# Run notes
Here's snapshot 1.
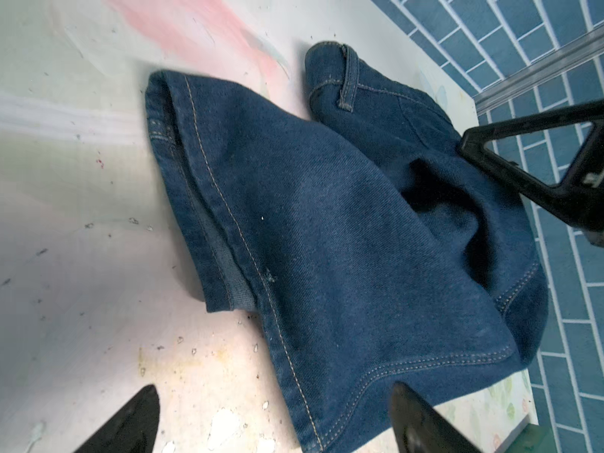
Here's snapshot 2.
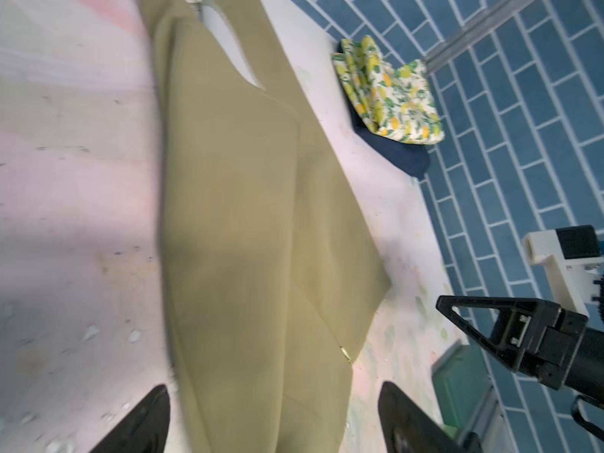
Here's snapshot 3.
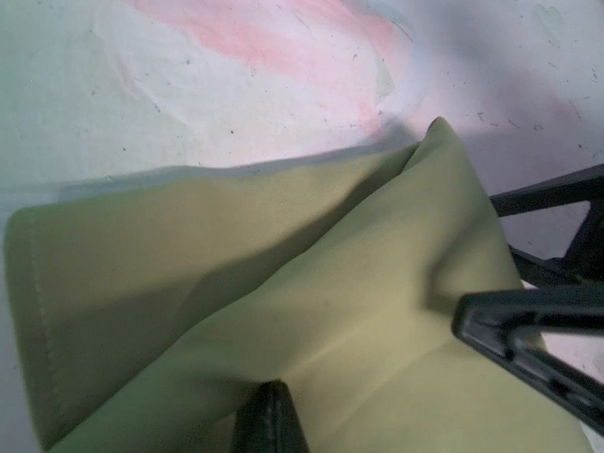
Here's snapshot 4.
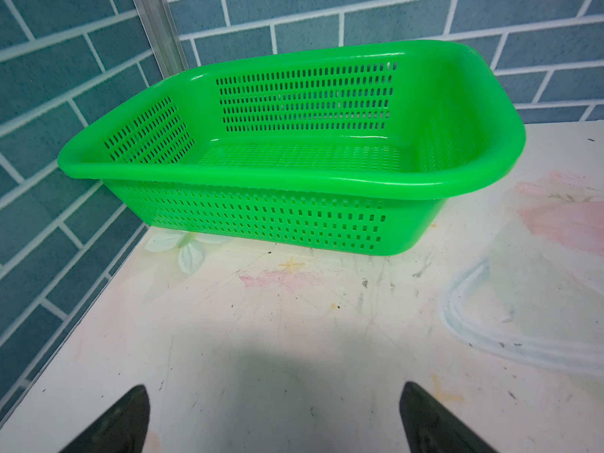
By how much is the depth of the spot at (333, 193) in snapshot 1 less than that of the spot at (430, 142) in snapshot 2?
389 mm
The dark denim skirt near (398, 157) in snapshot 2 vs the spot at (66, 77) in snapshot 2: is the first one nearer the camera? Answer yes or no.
no
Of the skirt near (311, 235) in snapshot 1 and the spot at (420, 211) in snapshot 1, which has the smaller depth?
the skirt near (311, 235) in snapshot 1
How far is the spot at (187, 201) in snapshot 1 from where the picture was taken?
approx. 150 mm
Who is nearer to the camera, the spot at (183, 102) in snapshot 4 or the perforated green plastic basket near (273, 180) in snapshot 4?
the perforated green plastic basket near (273, 180) in snapshot 4
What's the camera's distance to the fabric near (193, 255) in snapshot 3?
approx. 95 mm
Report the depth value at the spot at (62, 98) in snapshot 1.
approx. 124 mm
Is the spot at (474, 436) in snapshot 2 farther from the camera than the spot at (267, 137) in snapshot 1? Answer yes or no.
yes
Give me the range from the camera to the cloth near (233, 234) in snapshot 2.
approx. 186 mm
